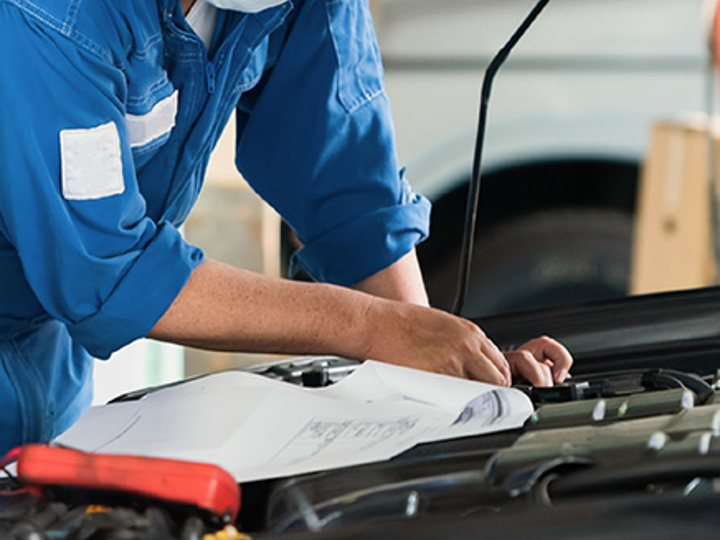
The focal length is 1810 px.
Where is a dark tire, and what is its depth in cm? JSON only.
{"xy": [542, 263], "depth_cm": 396.2}
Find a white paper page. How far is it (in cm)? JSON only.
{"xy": [298, 421], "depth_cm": 153.1}
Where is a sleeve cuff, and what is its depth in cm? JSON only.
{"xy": [365, 243], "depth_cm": 202.3}
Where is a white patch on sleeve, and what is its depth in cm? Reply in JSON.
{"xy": [91, 162], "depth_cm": 156.1}
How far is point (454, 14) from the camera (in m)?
3.594
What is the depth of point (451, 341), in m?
1.665
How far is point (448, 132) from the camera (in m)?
3.696
